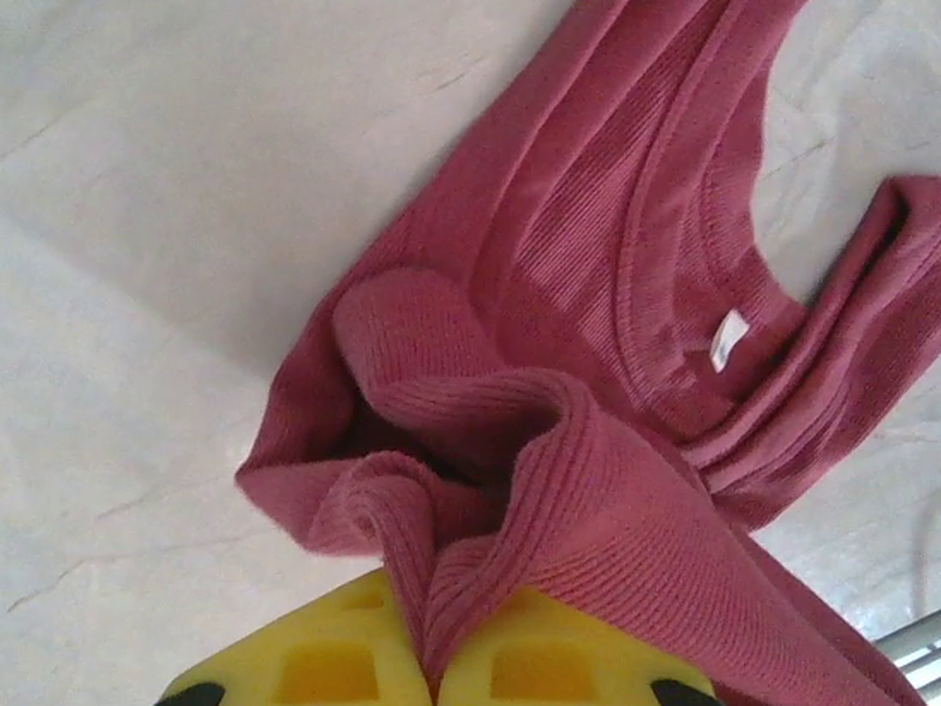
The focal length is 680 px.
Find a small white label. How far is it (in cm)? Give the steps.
Location: (734, 326)
Endpoints: (711, 364), (741, 316)
Size in pixels = √((741 - 711)² + (364 - 316)²) = 57 px
Actual size ≈ 1.9 cm
Depth = focal length · actual size / size in pixels = 680 · 1.9 / 57 = 22.7 cm
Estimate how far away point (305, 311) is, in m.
0.189
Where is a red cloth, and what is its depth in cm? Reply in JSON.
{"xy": [501, 412], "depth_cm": 11.3}
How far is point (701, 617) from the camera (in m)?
0.103
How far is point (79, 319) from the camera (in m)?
0.172
